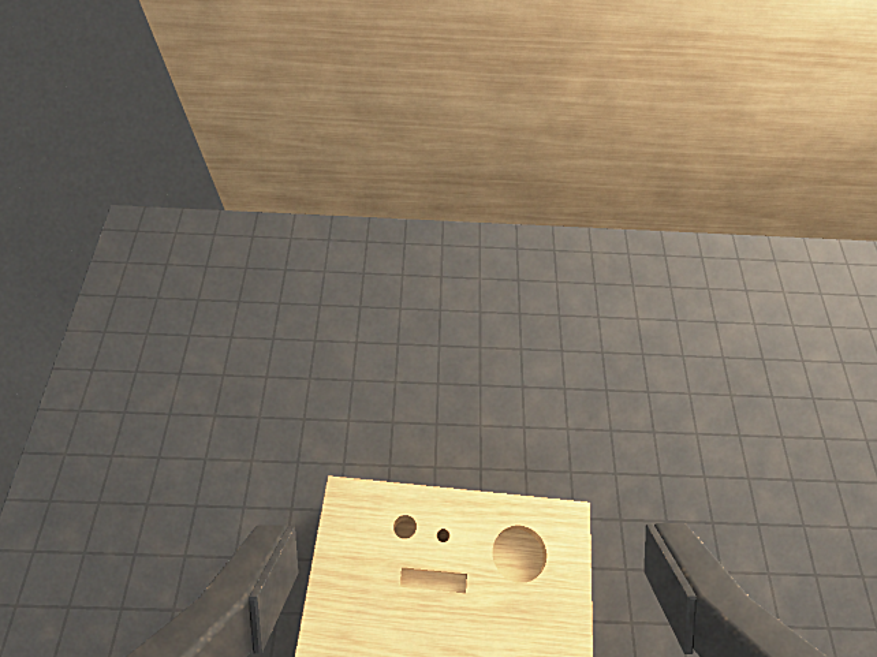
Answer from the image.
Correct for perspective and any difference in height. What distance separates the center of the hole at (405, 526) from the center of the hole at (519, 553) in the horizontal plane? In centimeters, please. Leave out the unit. 6
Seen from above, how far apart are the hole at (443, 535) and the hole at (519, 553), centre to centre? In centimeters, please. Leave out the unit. 4
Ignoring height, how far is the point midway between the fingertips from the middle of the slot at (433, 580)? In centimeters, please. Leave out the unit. 2
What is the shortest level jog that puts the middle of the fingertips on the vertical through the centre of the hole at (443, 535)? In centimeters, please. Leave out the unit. 4
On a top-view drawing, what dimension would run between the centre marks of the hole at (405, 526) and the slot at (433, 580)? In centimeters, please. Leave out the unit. 3
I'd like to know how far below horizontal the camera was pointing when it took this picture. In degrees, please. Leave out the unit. 61
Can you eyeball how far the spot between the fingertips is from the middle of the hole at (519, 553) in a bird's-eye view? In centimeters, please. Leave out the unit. 6
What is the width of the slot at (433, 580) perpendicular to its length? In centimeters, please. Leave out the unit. 1
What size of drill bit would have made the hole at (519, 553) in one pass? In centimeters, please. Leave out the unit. 3
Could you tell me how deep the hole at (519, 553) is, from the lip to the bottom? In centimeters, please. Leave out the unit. 1
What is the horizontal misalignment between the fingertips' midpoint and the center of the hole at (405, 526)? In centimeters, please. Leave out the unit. 5
